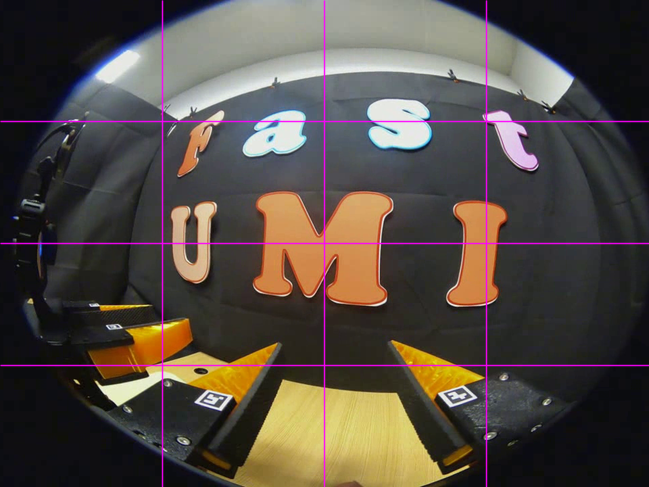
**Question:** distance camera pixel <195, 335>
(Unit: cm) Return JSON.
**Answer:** {"result_cm": 61.0}

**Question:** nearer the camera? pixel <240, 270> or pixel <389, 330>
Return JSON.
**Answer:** {"result": "pixel <389, 330>"}

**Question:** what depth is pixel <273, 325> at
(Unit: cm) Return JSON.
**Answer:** {"result_cm": 53.0}

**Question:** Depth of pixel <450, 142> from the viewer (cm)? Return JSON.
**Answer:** {"result_cm": 43.2}

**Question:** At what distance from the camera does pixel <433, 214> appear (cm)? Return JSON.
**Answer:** {"result_cm": 44.3}

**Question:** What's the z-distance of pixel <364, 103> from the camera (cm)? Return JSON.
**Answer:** {"result_cm": 50.5}

